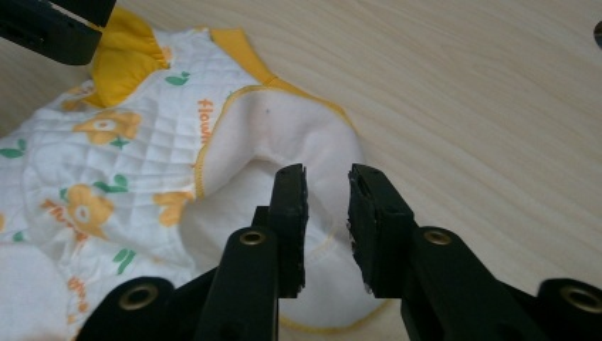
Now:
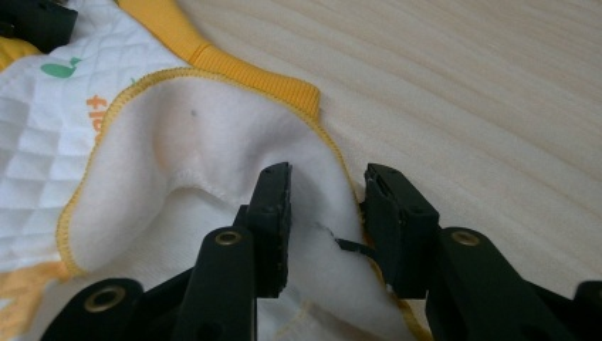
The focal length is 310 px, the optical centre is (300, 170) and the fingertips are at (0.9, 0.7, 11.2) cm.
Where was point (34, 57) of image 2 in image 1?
[160, 71]
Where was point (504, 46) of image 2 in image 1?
[458, 94]
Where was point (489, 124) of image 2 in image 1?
[445, 141]
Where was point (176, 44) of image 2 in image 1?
[256, 74]
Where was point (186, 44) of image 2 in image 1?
[262, 75]
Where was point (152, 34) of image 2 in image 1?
[240, 65]
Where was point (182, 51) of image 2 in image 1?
[259, 78]
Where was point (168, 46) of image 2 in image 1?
[251, 74]
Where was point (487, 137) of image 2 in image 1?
[444, 148]
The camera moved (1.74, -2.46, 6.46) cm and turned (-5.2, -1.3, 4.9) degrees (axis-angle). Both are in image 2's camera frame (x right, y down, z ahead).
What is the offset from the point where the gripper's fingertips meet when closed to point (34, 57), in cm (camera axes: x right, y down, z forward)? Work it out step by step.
Match in image 1: (160, 71)
Lens distortion: small
Without the rotation = (160, 71) rotated by (5.2, 1.3, -4.9) degrees = (155, 53)
Disparity in x = 155 - 34 = 121 px
Pixels from centre = 155 - 300 = -145 px
Depth = (focal length * move right - pixels from centre * move ahead) / disparity = (310 * 1.74 - (-145) * 6.46) / 121 = (539.4 - (-936.7)) / 121 = 1476.1 / 121 = 12.2 cm
Right of the camera = (x - centre x) * depth / focal length = (34 - 300) * 12.2 / 310 = -10.5 cm
Down from the camera = (y - centre y) * depth / focal length = (57 - 170) * 12.2 / 310 = -4.4 cm
From the fingertips = (right, down, depth) - fingertips = (-10.5, -4.4, 12.2) - (0.9, 0.7, 11.2) = (-11.4, -5.1, 1.0) cm
If I closed now, would that point be between the fingertips? no
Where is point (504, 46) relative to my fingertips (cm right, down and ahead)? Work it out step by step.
Match in image 1: (458, 94)
Lens distortion: small
Without the rotation = (458, 94) rotated by (5.2, 1.3, -4.9) degrees = (463, 48)
Disparity in x = 463 - 504 = -41 px
Pixels from centre = 463 - 300 = 163 px
Depth = (focal length * move right - pixels from centre * move ahead) / disparity = (310 * 1.74 - 163 * 6.46) / (-41) = (539.4 - 1052.98) / (-41) = -513.58 / (-41) = 12.5 cm
Right of the camera = (x - centre x) * depth / focal length = (504 - 300) * 12.5 / 310 = 8.2 cm
Down from the camera = (y - centre y) * depth / focal length = (46 - 170) * 12.5 / 310 = -5.0 cm
From the fingertips = (right, down, depth) - fingertips = (8.2, -5.0, 12.5) - (0.9, 0.7, 11.2) = (7.3, -5.7, 1.3) cm
If I closed now, would that point be between the fingertips? no
